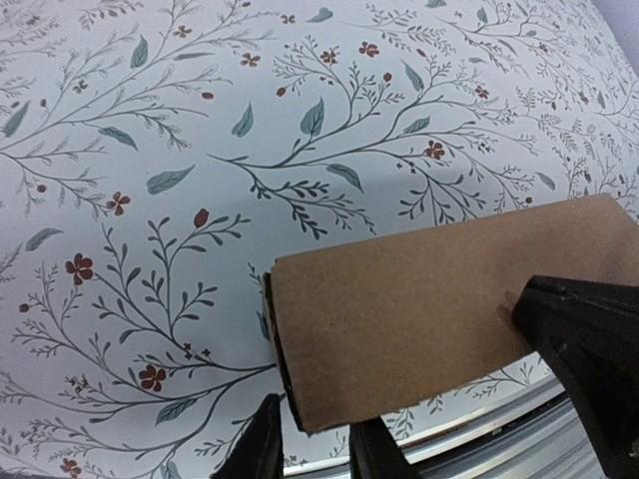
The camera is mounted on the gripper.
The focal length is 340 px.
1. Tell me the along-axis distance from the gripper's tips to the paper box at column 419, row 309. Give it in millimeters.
12
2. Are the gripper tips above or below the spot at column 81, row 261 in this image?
below
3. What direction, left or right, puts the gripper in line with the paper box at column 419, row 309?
right
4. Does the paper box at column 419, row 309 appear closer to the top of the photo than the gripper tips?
yes
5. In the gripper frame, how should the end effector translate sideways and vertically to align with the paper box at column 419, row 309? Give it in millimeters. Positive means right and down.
[29, -30]
